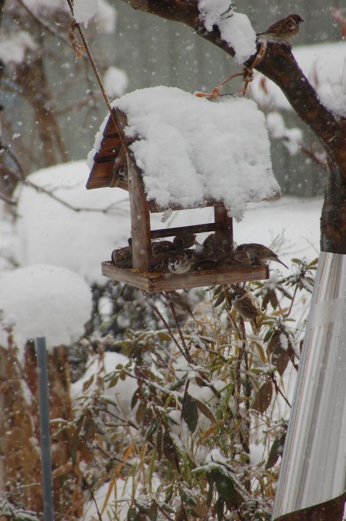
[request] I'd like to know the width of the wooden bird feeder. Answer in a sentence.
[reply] The physical width of the wooden bird feeder comes out to 0.41 meters.
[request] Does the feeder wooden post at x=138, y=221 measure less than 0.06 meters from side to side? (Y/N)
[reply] Y.
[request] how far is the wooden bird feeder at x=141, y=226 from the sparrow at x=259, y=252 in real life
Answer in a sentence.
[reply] Taking depth into account, the sparrow at x=259, y=252 and the wooden bird feeder at x=141, y=226 are 0.29 meters apart.
